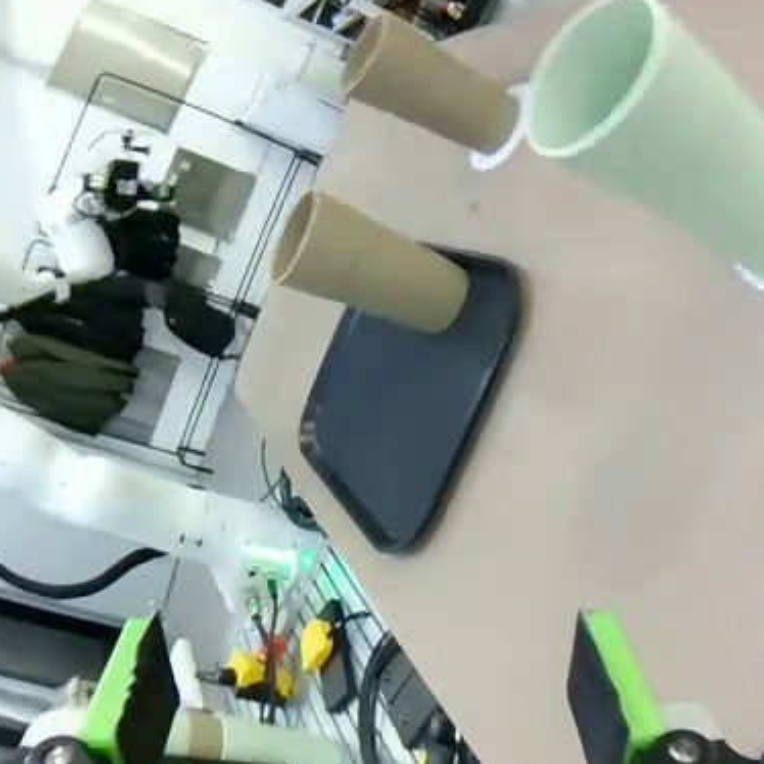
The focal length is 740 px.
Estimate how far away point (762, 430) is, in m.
0.34
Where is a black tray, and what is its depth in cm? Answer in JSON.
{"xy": [401, 395], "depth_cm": 69.5}
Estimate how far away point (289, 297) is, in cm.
111.2
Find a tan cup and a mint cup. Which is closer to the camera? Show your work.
Tan cup: at (338, 256), depth ≈ 57.6 cm
Mint cup: at (638, 109), depth ≈ 25.2 cm
Comparison: 25.2 < 57.6
Closer to the camera: mint cup
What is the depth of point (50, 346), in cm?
387.7
